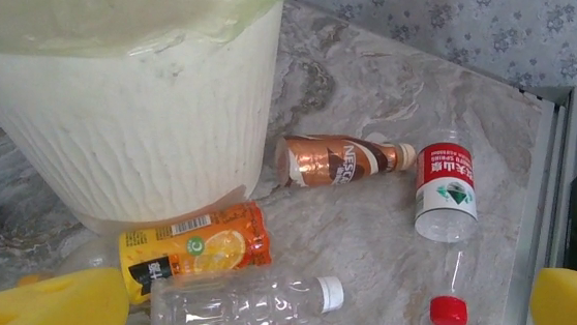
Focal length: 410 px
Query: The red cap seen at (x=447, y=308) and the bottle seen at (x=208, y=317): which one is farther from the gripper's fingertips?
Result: the red cap
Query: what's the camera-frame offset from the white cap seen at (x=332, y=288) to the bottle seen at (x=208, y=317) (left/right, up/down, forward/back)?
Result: left: 96 millimetres; down: 4 millimetres; back: 52 millimetres
